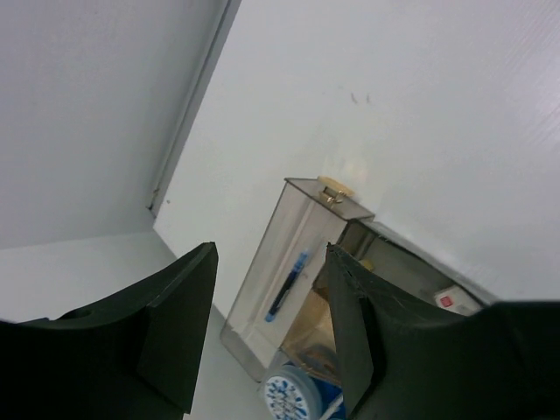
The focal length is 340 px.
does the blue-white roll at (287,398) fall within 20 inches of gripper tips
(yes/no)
Yes.
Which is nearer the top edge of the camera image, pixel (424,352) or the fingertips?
The fingertips.
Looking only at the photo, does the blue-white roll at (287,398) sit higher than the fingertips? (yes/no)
No.
